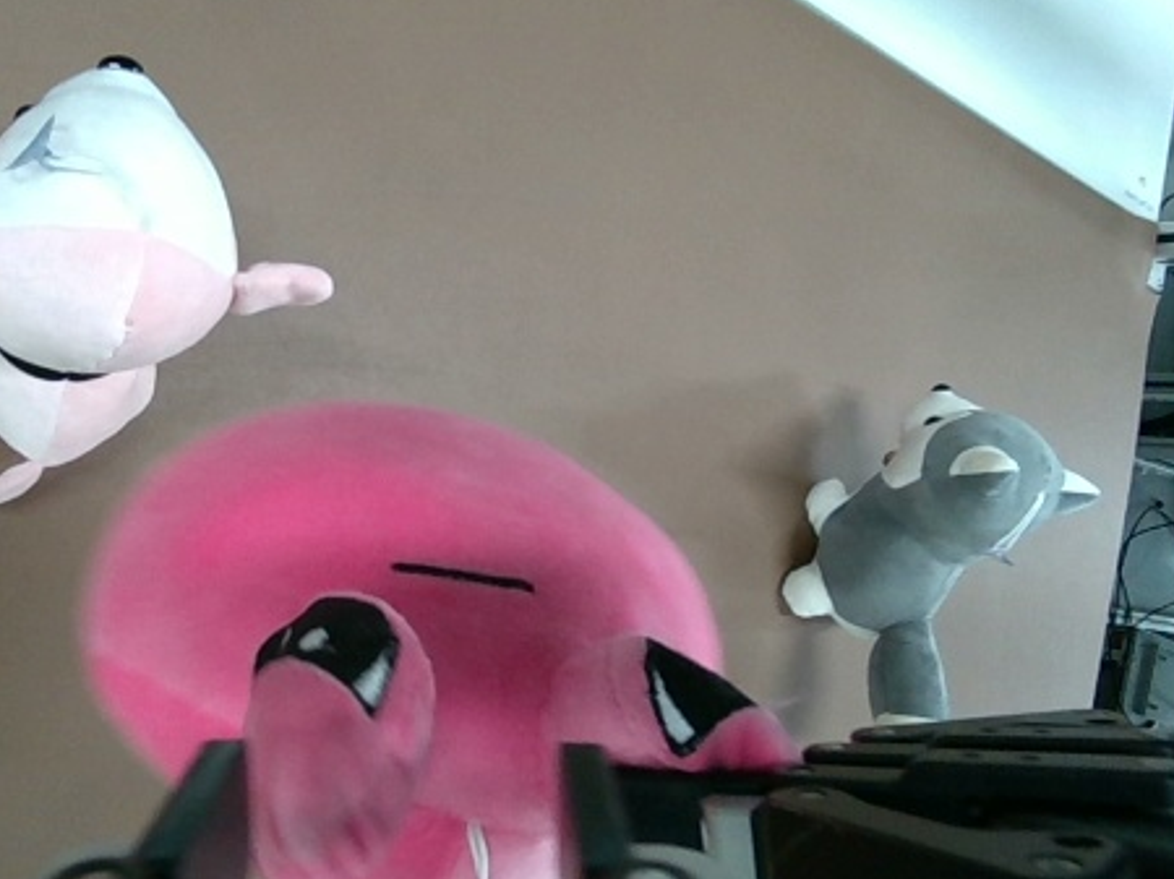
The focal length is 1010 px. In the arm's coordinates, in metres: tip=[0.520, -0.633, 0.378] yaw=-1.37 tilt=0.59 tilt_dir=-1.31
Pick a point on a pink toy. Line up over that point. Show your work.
Pink toy: pixel (337, 624)
Going straight down, the gripper lands at: (369, 812)
Error right in the picture: about 0.009 m, after correcting for the viewing angle (in raw pixels, the point is left of the landing spot)
Error up in the picture: about 0.026 m
Picture right, in the arm's axes = (cos(yaw), sin(yaw)) = (cos(-1.37), sin(-1.37)) = (0.199, -0.980)
Picture up, in the arm's axes = (-sin(yaw), cos(yaw)) = (0.980, 0.199)
Move = error right * picture right + error up * picture up = 0.009 * (0.199, -0.980) + 0.026 * (0.980, 0.199) = (0.027, -0.004) m
Goal = tip + move = (0.520, -0.633) + (0.027, -0.004) = (0.547, -0.637) m
Distance to move = sqrt(0.027^2 + (-0.004)^2) = 0.027 m
Lined up to begin with (within 0.02 m)? 0.027 >= 0.02, so no
